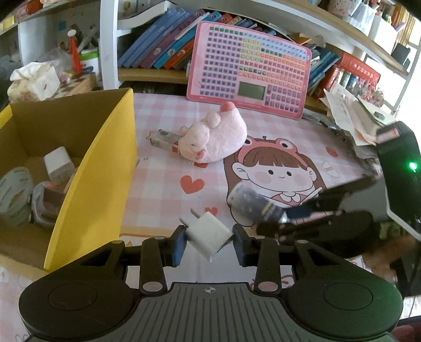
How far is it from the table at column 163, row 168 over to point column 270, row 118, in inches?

12.4 in.

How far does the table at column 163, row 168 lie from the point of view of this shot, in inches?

11.4 in.

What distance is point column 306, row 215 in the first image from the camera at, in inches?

8.8 in.

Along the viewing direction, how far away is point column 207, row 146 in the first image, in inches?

10.7 in.

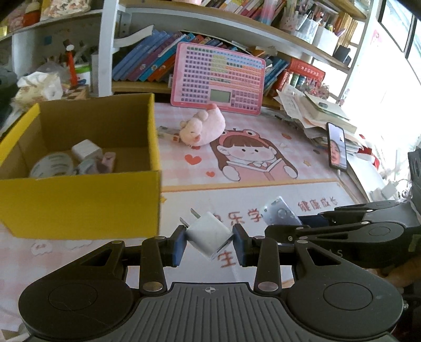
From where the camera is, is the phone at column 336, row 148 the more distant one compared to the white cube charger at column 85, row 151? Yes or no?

Yes.

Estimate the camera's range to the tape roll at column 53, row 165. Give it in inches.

10.1 in.

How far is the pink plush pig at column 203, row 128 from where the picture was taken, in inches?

15.7 in.

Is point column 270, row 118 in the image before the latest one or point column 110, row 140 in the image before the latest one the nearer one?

Point column 110, row 140 in the image before the latest one.

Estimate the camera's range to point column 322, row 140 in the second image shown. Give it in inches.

23.3 in.

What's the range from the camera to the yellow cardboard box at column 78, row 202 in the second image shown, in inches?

6.7 in.

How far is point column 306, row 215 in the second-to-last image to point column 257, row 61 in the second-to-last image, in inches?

15.7 in.

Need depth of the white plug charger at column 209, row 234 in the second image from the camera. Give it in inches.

5.3 in.

